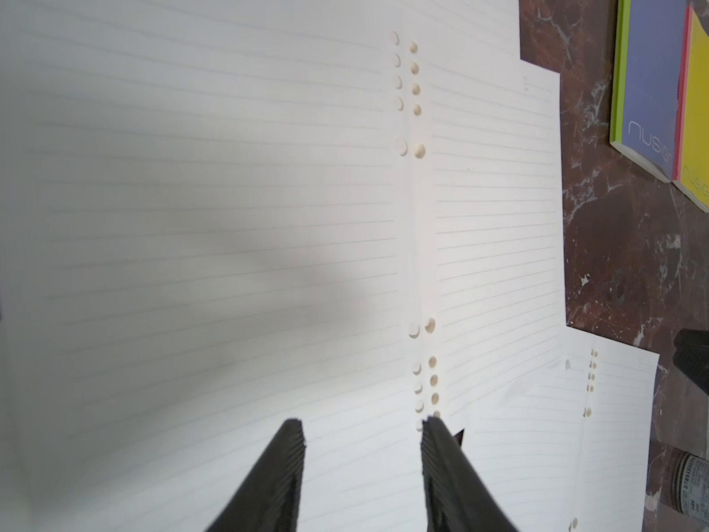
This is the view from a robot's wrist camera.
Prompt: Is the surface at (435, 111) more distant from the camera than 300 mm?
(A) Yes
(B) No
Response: (B)

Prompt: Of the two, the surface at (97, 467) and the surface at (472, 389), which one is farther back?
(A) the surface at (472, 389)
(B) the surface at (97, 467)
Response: (A)

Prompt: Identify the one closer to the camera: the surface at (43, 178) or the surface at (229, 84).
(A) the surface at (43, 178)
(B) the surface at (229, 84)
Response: (A)

